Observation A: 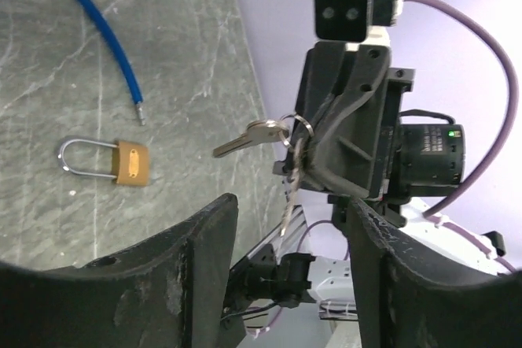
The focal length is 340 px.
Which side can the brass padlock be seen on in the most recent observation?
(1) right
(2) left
2
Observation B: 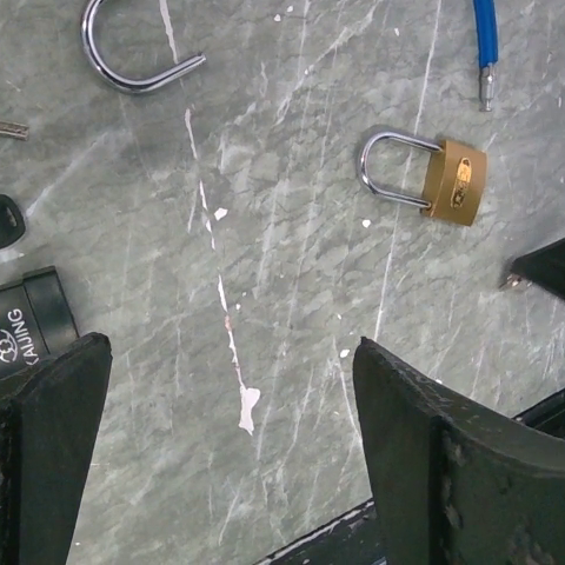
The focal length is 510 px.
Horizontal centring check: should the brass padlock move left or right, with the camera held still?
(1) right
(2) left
2
